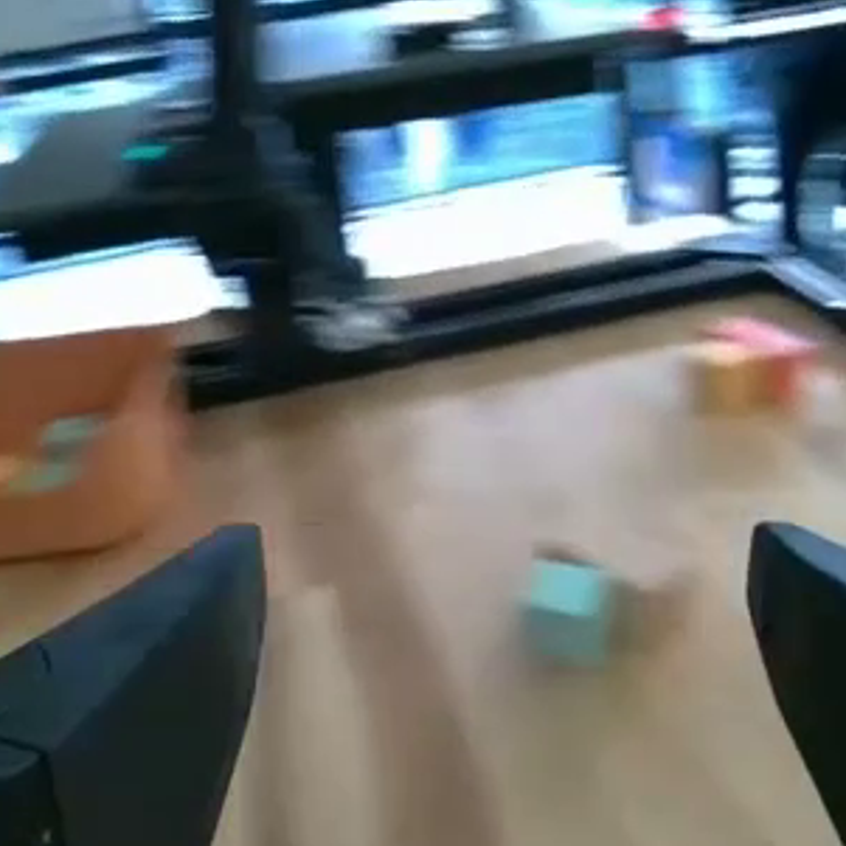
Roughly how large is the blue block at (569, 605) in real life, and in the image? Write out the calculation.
Real size ≈ 4.0 cm
Edge pixels: (560, 660), (576, 566)
Size in the image = √((576 - 560)² + (660 - 566)²) = 95 px
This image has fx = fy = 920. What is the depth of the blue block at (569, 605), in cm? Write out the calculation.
Distance = focal length × real size / size in the image = 920 × 4.0 / 95 = 38.7 cm
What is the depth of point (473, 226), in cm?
331.9
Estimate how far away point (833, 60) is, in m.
2.586
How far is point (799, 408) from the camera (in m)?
0.540
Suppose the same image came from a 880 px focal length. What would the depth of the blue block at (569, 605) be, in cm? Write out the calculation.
Distance = focal length × real size / size in the image = 880 × 4.0 / 95 = 37.1 cm
